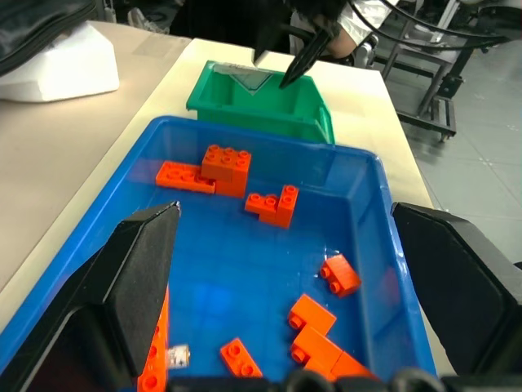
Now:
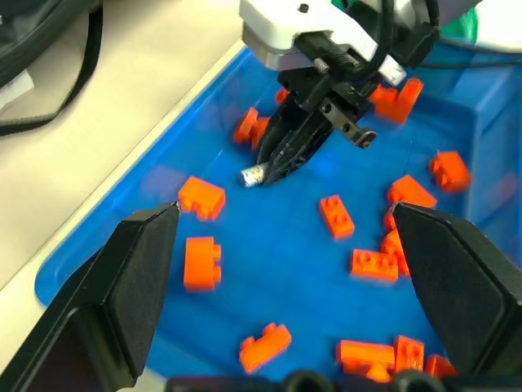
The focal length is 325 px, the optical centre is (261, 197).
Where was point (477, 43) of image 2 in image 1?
[336, 143]
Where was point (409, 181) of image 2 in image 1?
[307, 300]
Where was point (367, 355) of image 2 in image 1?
out of view
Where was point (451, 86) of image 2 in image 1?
[322, 182]
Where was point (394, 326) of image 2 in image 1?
out of view
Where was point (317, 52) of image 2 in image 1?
moved
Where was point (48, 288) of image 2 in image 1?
out of view
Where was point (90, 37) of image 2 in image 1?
out of view
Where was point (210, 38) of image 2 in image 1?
[67, 158]
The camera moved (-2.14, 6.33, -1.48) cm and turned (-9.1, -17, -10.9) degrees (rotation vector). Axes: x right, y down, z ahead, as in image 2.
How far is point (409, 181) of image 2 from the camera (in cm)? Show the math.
Match in image 1: (307, 300)
Lens distortion: small
Corrected for the turn = (307, 300) rotated by (9.1, 17, 10.9) degrees = (391, 268)
Parallax in y = 268 - 181 = 87 px
Pixels from centre = 268 - 197 = 71 px
Depth = (focal length * move down - pixels from centre * move ahead) / parallax = (325 * 6.33 - 71 * (-1.48)) / 87 = (2057.25 - (-105.08)) / 87 = 2162.33 / 87 = 24.9 cm
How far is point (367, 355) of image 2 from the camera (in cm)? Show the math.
Match in image 1: out of view, so can't triangulate
Estimated depth ≈ 17.5 cm
